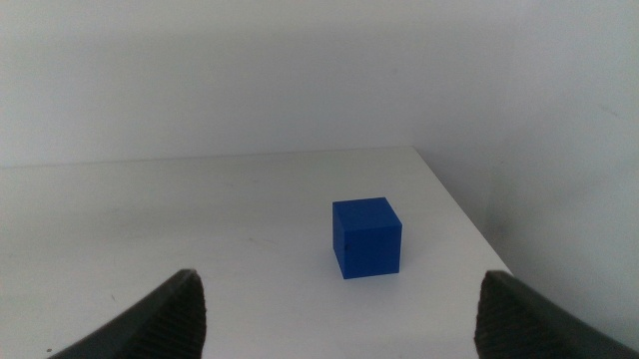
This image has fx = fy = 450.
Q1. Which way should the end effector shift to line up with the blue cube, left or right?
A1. right

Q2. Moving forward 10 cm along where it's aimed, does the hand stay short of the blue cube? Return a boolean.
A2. true

